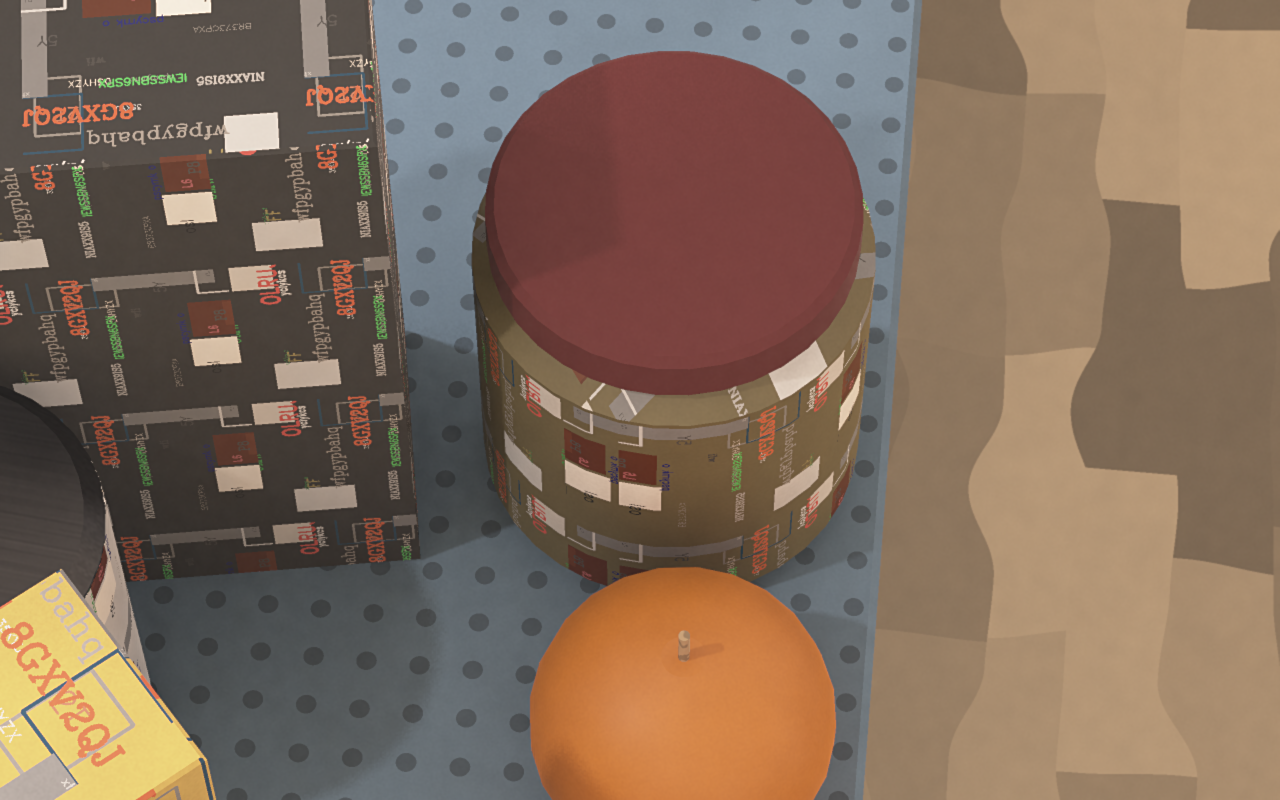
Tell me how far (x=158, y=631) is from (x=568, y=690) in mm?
119

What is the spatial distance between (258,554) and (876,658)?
90.8 centimetres

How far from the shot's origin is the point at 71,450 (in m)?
0.814

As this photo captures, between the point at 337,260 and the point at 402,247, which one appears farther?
the point at 402,247

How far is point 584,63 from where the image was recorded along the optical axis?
99.5 cm

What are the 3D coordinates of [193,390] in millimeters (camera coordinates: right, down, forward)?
(-97, -2, 846)

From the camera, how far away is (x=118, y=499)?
2.904 feet

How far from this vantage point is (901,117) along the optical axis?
38.86 inches

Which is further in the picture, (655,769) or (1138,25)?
(1138,25)

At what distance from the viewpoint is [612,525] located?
34.90 inches

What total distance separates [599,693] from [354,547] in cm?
9.8

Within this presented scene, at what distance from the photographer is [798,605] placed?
36.13 inches

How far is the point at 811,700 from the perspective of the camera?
85.0cm

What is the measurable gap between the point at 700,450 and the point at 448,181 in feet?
0.504

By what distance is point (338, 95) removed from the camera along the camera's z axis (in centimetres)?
77.7

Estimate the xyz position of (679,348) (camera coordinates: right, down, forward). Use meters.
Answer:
(0.008, -0.011, 0.829)

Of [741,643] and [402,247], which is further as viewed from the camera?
[402,247]

